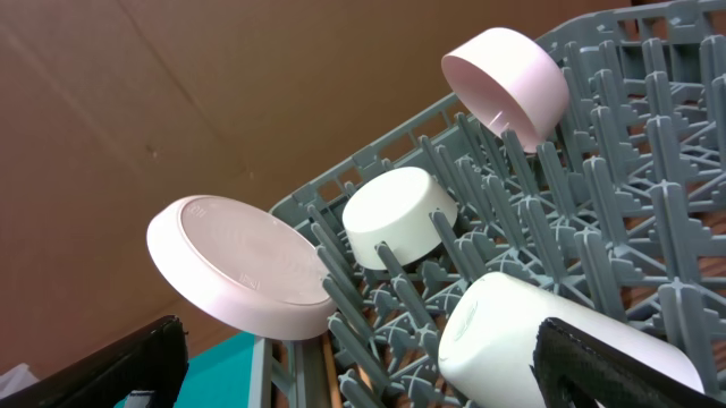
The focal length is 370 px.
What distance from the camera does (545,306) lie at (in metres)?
0.157

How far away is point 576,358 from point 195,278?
241 mm

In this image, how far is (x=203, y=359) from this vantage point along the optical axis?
45.6cm

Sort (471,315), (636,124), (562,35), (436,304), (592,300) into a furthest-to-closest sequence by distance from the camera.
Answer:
(562,35) → (636,124) → (436,304) → (592,300) → (471,315)

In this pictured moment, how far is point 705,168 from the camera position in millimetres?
292

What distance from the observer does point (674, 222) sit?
0.204m

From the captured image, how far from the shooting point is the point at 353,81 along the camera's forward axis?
0.568 m

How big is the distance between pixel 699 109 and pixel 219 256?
453 millimetres

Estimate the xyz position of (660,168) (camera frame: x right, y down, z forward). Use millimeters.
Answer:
(213, -24, 258)

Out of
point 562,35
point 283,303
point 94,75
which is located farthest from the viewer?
point 94,75

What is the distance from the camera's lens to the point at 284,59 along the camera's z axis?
54.4cm

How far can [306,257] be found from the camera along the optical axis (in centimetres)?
37.1

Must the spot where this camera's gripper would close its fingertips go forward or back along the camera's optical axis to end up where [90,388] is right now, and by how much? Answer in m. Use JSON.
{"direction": "back", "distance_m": 0.032}

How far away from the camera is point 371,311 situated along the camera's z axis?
0.374m

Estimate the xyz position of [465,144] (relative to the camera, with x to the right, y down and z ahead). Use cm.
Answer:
(14.0, -7.7, 48.8)

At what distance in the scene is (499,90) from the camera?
11.39 inches

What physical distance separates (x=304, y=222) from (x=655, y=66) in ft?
1.383

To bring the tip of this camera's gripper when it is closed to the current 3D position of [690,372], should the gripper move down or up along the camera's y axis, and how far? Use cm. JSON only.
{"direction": "down", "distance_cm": 3.4}

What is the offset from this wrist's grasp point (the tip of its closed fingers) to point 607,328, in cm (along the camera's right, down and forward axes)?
(10.7, 1.9, 6.2)

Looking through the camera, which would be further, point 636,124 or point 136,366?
point 636,124

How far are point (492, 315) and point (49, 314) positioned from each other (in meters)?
0.837

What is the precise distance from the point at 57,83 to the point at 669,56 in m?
0.769

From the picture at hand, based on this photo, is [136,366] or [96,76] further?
[96,76]

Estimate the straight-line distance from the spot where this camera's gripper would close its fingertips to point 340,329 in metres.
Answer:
0.184

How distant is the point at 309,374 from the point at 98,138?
0.504 meters

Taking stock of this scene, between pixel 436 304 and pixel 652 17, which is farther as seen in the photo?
pixel 652 17

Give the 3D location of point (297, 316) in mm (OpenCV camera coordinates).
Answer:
(-48, 88, 283)
